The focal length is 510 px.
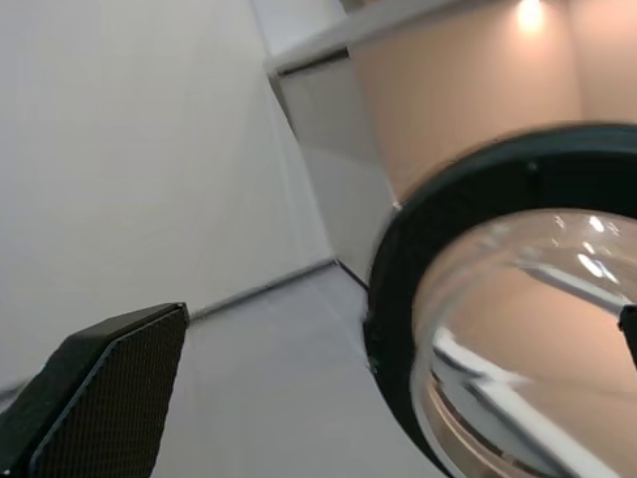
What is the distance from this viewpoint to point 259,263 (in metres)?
1.83

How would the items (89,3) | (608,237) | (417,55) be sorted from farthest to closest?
(89,3)
(417,55)
(608,237)

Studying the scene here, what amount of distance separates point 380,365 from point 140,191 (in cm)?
132.6

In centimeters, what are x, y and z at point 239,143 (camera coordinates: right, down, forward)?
(-25.5, -31.1, 171.1)

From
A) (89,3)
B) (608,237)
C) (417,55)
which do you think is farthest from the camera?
(89,3)

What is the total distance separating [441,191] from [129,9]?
1.45 metres

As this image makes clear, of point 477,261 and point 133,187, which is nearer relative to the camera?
point 477,261

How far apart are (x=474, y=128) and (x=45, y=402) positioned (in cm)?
107.0

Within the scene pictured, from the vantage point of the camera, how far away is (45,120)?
153.8 cm

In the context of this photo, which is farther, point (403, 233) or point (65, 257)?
point (65, 257)

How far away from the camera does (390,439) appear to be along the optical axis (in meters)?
0.98

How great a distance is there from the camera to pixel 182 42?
1.59m

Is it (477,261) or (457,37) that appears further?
(457,37)

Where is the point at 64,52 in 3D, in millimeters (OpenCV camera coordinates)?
(-715, -524, 1511)

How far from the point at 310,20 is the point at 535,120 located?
2.876ft

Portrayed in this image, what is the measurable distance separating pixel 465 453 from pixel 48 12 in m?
1.58

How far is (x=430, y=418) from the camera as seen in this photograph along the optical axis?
1.494 feet

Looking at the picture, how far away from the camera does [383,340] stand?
506 mm

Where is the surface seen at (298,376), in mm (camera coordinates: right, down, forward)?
(-50, 348, 1277)

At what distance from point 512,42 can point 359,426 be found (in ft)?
2.76

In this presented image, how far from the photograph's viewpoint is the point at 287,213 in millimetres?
1819

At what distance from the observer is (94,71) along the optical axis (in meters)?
1.54

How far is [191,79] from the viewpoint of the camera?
1.62 metres
